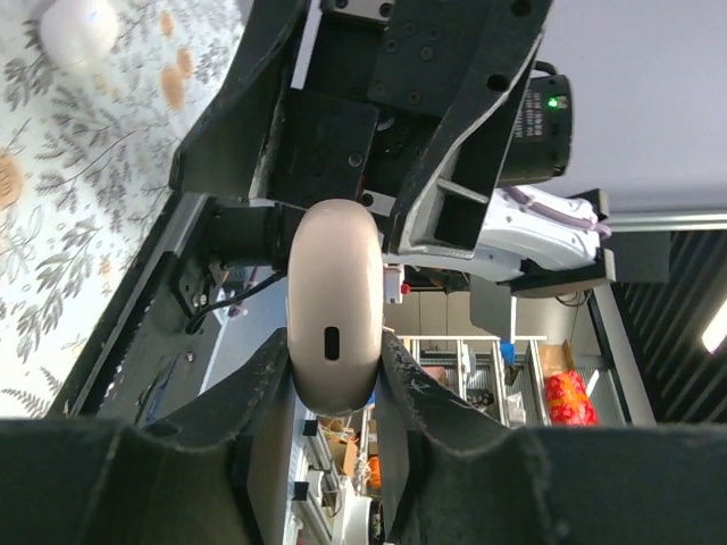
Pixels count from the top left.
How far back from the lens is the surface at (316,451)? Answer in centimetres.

approx. 88.6 cm

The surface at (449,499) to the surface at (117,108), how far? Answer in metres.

approx. 0.393 m

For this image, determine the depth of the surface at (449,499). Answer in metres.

approx. 0.053 m

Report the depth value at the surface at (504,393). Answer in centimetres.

approx. 423.8 cm

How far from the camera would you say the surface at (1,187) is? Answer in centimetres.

approx. 25.5 cm

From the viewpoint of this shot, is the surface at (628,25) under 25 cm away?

no

